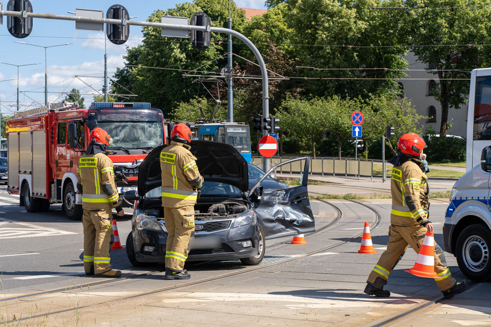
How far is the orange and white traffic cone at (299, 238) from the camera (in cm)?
1110.9
